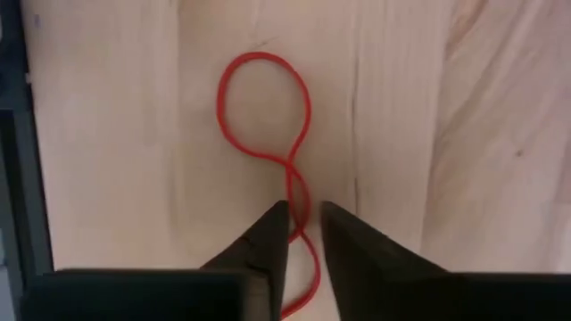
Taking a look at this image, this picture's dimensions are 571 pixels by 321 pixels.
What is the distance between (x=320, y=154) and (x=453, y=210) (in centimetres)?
5.2

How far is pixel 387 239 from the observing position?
74mm

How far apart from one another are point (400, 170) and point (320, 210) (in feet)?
0.102

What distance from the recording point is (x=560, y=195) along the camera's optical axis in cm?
9.9

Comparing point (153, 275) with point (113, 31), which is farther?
point (113, 31)

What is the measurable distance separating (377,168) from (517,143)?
0.047 metres

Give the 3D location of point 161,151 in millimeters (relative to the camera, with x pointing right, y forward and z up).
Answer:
(-44, 103, 4)

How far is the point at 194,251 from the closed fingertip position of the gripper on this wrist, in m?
0.047

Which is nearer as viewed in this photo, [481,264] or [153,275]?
[153,275]

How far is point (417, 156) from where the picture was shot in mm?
99

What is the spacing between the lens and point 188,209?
0.107m

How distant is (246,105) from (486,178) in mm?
87

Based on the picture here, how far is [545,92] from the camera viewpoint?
0.306 feet

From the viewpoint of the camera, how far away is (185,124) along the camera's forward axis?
101 millimetres

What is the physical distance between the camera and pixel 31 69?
0.100 meters

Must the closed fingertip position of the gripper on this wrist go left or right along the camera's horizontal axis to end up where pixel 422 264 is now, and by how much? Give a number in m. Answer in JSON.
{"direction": "right", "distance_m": 0.019}

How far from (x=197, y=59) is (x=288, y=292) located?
0.300 ft

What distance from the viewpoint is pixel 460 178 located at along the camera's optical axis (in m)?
0.100

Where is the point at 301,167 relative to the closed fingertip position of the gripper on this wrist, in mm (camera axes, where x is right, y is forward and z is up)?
(-4, -7, 17)

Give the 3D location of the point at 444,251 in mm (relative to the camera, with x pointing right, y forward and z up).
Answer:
(59, 105, -32)

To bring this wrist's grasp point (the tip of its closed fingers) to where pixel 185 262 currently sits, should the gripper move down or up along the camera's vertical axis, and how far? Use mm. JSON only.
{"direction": "down", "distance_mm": 20}

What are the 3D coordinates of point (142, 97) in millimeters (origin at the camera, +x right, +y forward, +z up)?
(-49, 100, 23)

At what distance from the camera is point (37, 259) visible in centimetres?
11.4
